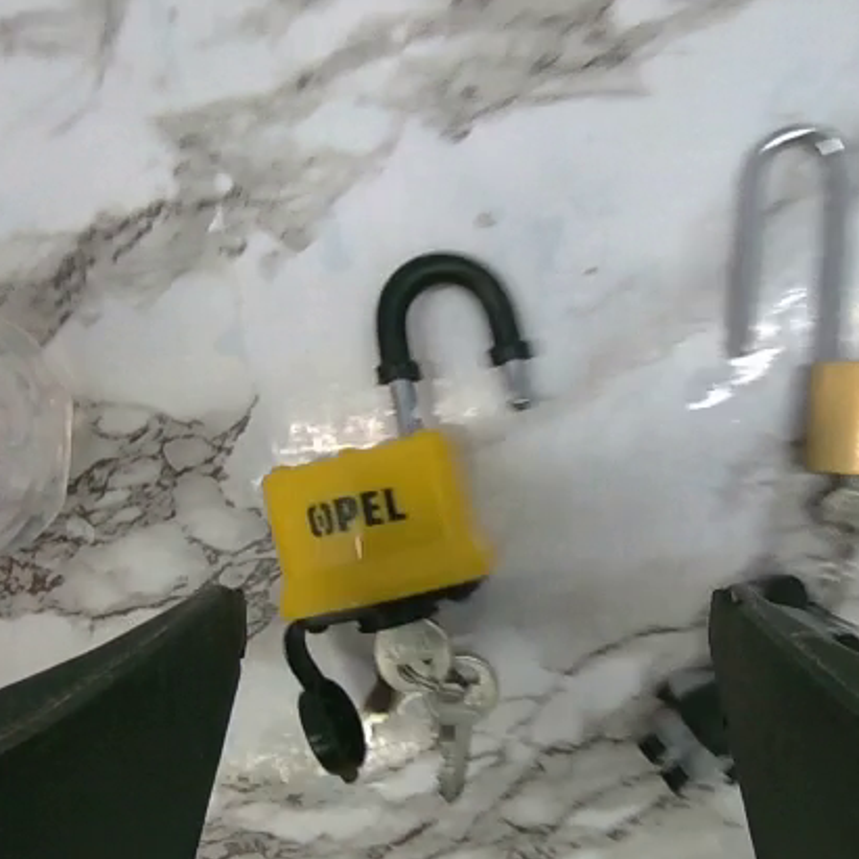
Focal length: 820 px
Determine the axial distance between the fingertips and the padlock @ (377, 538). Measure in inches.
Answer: about 1.1 in
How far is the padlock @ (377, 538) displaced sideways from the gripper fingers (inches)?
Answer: 0.9 in to the left
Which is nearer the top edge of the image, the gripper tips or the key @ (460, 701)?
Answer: the gripper tips
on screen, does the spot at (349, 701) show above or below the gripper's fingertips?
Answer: below
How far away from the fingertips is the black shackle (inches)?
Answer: about 3.3 in
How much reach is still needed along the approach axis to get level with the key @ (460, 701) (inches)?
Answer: about 0.5 in
